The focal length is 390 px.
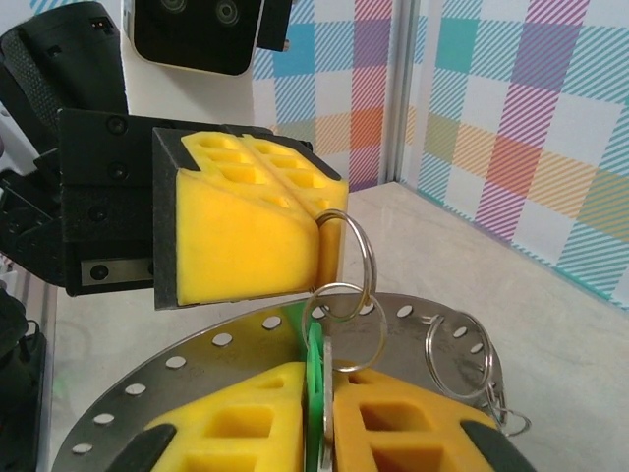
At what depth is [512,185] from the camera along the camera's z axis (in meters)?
0.679

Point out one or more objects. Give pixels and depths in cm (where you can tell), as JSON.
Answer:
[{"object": "keyring", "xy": [374, 270]}, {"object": "green tag", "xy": [314, 380], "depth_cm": 7.5}, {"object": "key", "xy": [327, 413], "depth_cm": 6.8}]

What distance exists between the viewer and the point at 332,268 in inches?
3.41

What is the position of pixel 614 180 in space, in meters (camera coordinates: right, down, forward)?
(0.427, -0.080, 0.535)

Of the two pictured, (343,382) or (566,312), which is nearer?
(343,382)

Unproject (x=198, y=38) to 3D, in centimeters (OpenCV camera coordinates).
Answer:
(-3.9, -6.9, 13.3)

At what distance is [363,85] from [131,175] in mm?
770

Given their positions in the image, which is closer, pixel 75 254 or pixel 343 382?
pixel 343 382

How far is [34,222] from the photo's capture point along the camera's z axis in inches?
8.66

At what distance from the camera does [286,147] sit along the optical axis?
0.423 ft

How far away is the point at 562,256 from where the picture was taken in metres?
0.629

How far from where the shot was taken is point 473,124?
2.367 ft

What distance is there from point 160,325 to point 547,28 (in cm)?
70.3

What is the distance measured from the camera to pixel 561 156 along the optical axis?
0.590 meters

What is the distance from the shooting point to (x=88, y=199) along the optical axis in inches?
5.11

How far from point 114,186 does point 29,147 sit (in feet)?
0.454

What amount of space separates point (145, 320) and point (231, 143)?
1.621ft

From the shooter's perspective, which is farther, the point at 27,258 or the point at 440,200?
the point at 440,200
